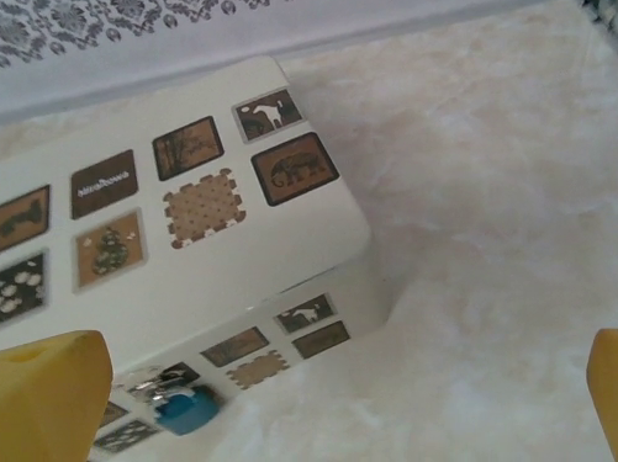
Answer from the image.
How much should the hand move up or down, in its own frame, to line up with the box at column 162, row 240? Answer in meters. The gripper's vertical error to the box at column 162, row 240, expressed in its own frame, is 0.063 meters down.
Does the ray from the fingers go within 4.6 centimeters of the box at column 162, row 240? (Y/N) N
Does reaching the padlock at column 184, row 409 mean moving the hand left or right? To center on the padlock at column 184, row 409, the arm must translate left.
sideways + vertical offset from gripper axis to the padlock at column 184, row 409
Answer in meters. To center the padlock at column 184, row 409 on the tool axis, the gripper moves 0.081 meters left and 0.137 meters down.
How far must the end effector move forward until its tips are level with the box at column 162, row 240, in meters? In the gripper's forward direction, the gap from the tips to the box at column 162, row 240 measures 0.133 meters.
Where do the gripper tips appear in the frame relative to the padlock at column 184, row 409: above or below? In the frame, the gripper tips are above the padlock at column 184, row 409.
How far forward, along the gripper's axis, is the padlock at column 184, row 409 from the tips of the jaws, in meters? Projected onto the approach axis, the distance from the fingertips to the padlock at column 184, row 409 comes to 0.095 meters.
